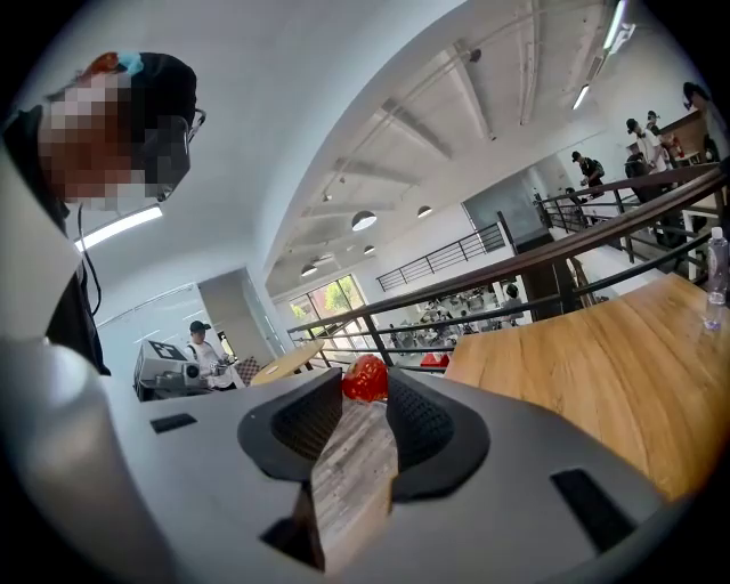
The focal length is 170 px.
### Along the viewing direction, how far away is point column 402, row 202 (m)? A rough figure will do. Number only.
5.01

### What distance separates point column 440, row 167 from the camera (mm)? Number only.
3935

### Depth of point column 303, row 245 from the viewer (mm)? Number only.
4898

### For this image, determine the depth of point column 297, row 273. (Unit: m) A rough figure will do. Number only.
5.18

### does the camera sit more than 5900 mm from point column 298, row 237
No

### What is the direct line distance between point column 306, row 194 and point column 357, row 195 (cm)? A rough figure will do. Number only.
296

